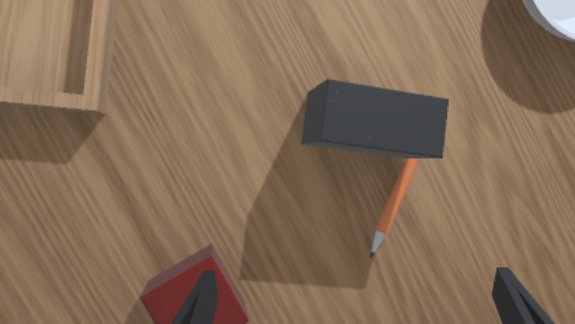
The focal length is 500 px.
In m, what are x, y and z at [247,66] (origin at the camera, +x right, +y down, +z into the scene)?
(-0.023, -0.057, 0.296)

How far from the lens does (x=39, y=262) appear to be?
281 millimetres

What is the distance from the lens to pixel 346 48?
30.5cm

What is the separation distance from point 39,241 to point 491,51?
29.3 centimetres

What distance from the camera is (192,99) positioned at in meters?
0.29

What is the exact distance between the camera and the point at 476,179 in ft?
1.04

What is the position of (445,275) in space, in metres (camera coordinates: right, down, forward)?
(0.100, 0.072, 0.315)

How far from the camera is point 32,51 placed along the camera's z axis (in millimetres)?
276

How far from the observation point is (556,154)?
326 mm

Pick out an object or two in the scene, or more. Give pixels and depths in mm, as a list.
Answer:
- block (177,286): 253 mm
- box (375,121): 251 mm
- pen (394,202): 302 mm
- tray (16,3): 275 mm

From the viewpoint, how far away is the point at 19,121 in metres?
0.28

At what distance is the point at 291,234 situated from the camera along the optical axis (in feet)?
0.99
